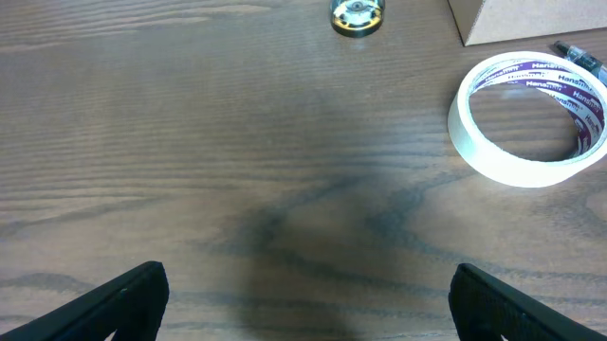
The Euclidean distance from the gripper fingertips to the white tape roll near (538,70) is 22.0 centimetres.
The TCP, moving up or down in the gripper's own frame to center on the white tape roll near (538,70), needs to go 4.2 centimetres up.
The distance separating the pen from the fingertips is 26.1 centimetres.
